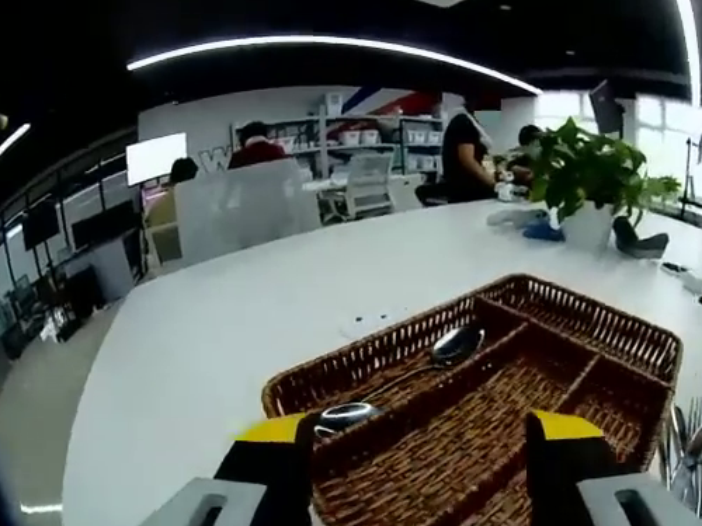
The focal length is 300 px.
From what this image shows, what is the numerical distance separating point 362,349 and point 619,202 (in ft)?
1.985

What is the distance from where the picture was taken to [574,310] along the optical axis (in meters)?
0.280

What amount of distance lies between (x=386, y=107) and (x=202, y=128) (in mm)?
2595

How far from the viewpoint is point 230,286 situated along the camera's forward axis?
23.02 inches

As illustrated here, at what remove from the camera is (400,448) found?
0.189 m

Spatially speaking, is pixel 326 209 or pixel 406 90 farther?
pixel 406 90

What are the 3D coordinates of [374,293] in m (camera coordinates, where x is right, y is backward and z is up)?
(0.036, -0.463, -0.048)

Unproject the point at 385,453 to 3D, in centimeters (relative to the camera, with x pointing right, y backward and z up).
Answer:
(2.0, -18.6, -14.0)

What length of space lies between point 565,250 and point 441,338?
0.490 m

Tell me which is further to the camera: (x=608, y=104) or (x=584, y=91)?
(x=584, y=91)

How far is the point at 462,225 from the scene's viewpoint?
81.7 cm

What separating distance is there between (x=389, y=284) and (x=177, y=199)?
772mm

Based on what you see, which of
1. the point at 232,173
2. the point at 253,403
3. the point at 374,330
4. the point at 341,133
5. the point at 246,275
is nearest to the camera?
the point at 253,403

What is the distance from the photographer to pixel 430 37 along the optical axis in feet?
8.843

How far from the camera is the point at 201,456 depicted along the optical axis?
0.672 ft

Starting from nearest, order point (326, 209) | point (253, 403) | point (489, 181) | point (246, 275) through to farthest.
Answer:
point (253, 403) → point (246, 275) → point (489, 181) → point (326, 209)

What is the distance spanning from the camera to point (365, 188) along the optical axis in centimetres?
235.8

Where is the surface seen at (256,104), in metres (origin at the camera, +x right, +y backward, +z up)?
(-1.370, -3.504, 2.147)

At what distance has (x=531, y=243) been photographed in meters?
0.617

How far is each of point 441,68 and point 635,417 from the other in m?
4.791

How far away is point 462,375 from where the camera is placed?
212 mm

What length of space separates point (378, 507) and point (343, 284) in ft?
1.282

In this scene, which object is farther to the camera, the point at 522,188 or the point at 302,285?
the point at 522,188
